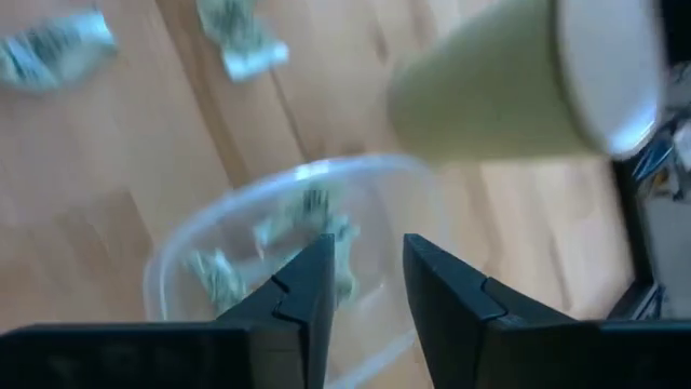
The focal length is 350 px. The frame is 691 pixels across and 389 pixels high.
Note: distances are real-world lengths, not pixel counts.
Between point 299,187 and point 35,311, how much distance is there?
0.124 m

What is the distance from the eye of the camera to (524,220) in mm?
311

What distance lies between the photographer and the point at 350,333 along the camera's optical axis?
0.704ft

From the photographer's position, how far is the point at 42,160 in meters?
0.142

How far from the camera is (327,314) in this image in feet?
0.290

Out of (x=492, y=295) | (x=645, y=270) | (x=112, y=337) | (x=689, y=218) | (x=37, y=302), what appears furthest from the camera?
(x=689, y=218)

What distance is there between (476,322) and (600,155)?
13.0cm

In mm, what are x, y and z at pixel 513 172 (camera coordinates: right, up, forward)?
(148, 18, 304)

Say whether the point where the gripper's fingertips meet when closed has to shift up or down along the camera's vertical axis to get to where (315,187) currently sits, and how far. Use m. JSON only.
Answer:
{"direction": "up", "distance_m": 0.021}

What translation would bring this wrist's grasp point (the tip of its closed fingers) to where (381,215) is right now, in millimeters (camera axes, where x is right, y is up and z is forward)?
(15, 4, 120)

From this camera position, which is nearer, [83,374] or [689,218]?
[83,374]

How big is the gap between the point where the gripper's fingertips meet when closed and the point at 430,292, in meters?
0.027

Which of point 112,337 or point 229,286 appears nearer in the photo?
point 112,337

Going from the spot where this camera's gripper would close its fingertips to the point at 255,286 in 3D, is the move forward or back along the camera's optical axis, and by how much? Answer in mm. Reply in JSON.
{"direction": "forward", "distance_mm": 74}

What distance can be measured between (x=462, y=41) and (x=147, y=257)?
0.189m

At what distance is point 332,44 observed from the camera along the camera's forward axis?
0.704ft

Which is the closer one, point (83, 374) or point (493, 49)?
point (83, 374)

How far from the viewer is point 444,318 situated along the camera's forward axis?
0.077m

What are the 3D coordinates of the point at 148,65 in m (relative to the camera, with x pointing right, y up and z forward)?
(-0.091, 0.059, 0.163)

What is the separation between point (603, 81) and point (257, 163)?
0.542ft

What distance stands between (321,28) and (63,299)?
0.617 ft

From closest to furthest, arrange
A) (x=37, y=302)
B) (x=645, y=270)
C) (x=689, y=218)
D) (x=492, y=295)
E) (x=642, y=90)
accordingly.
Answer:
1. (x=492, y=295)
2. (x=37, y=302)
3. (x=642, y=90)
4. (x=645, y=270)
5. (x=689, y=218)

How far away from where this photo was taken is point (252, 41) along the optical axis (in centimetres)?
18.1

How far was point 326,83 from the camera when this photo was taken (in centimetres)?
21.2

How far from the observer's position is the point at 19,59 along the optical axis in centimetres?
13.5

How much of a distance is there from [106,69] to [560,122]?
198mm

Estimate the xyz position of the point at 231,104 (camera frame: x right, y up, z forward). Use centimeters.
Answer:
(-5.8, 4.6, 18.3)
